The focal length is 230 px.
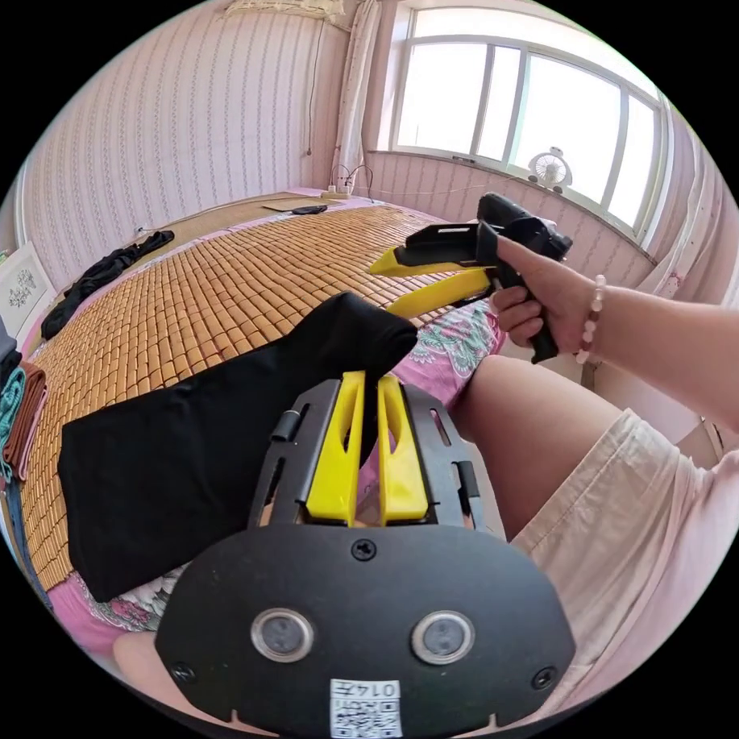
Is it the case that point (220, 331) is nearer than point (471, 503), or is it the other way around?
point (471, 503)

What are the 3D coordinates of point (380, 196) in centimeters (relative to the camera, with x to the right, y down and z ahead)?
(9.3, -154.0, 167.7)

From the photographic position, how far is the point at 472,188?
3.879ft

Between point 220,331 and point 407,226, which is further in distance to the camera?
point 407,226

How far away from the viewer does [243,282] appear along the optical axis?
0.477 meters

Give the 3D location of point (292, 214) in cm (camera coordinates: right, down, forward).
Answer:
(-37.5, -74.3, 91.0)

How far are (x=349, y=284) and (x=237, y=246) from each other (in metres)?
0.492

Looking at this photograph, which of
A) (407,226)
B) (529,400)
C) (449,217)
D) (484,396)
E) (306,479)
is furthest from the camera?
(449,217)

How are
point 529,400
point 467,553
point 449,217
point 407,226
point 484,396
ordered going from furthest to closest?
1. point 449,217
2. point 407,226
3. point 484,396
4. point 529,400
5. point 467,553

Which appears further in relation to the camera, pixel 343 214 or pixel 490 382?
pixel 343 214

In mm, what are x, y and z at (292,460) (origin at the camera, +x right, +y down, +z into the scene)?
(-27, 31, 73)

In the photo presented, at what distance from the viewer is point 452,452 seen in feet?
0.253

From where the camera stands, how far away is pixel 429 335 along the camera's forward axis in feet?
1.255

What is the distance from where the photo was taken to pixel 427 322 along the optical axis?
400mm

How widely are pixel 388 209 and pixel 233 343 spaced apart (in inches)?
44.93

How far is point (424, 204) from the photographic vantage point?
4.883 feet

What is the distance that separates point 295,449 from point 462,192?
187.4 centimetres

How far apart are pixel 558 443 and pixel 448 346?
8.99 inches

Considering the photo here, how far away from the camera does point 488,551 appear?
4.2 cm

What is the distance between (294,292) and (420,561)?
47.8 centimetres

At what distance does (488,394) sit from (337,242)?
62.8cm

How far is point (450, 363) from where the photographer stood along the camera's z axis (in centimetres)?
35.8

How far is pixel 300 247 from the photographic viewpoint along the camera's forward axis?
61.3 cm
